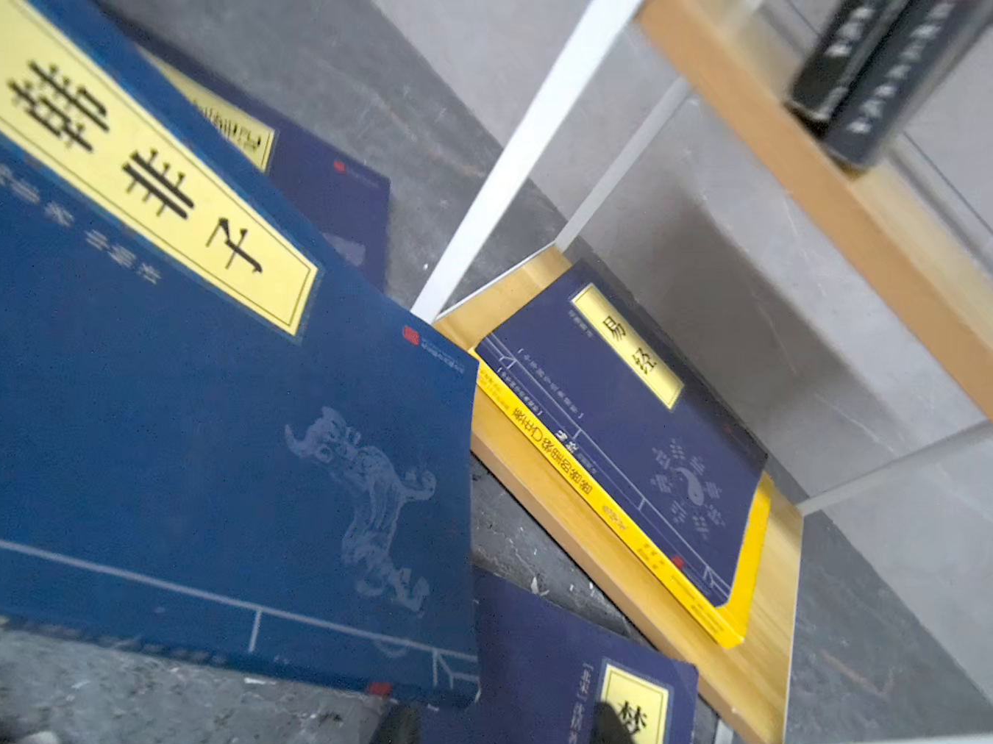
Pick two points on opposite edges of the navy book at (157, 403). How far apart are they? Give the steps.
Real span ~ 13.6 cm
Opposite edges: (115, 645), (208, 123)
Span in pixels = sqrt((208 - 115)**2 + (645 - 123)**2) = 530 px
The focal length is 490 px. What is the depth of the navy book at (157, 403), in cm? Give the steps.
Depth = focal length * real span / span in pixels = 490 * 13.6 / 530 = 12.6 cm
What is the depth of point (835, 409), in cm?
48.7
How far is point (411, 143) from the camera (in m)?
0.424
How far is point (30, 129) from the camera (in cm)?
11.2
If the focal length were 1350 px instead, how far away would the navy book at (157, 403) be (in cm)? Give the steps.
Depth = focal length * real span / span in pixels = 1350 * 13.6 / 530 = 34.6 cm
